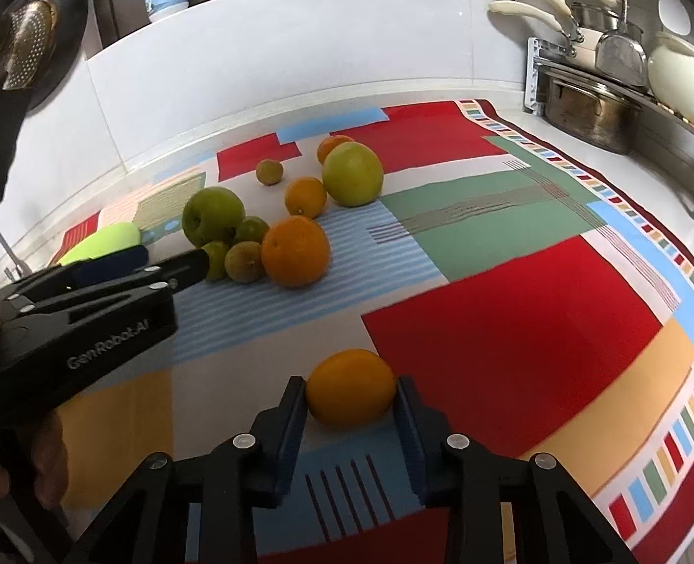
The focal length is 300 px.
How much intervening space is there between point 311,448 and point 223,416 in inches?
1.87

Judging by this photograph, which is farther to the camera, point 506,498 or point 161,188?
point 161,188

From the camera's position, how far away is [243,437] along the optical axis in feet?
0.245

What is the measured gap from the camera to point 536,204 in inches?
8.67

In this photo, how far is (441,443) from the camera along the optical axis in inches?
2.86

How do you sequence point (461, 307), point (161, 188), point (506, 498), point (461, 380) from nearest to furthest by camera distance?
1. point (506, 498)
2. point (461, 380)
3. point (461, 307)
4. point (161, 188)

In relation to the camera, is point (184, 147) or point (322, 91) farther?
point (322, 91)

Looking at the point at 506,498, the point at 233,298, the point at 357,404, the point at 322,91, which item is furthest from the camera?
the point at 322,91

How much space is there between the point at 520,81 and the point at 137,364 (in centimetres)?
72.8

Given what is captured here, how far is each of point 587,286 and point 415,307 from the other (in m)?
0.123

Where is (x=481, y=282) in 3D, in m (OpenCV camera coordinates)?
(0.079, -0.001, 0.166)

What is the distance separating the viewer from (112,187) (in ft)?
1.117

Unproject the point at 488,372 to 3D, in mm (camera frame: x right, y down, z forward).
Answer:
(67, 42, 127)

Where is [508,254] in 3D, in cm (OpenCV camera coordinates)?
(10.7, -2.0, 18.1)

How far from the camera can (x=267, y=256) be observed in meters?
0.165

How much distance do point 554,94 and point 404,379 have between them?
1.868ft

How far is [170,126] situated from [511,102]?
0.597m

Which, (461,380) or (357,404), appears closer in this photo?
(357,404)

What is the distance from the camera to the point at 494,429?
10.7 cm

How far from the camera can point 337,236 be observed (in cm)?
21.3

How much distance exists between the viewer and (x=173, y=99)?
0.313 meters

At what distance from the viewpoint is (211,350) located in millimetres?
156

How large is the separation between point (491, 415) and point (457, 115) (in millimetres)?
437
